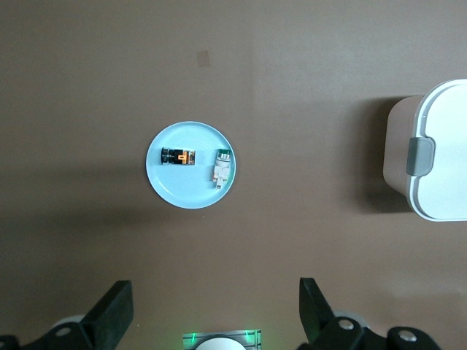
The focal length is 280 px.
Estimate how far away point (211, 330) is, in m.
0.701
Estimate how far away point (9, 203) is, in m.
0.602
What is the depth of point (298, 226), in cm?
64.3
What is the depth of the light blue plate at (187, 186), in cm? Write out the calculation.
Physical size ≈ 18.4 cm
Edges: (146, 165), (235, 165)
Apparent size = 235 - 146 = 89 px
Distance = focal length × physical size / apparent size = 280 × 18.4 / 89 = 57.9 cm
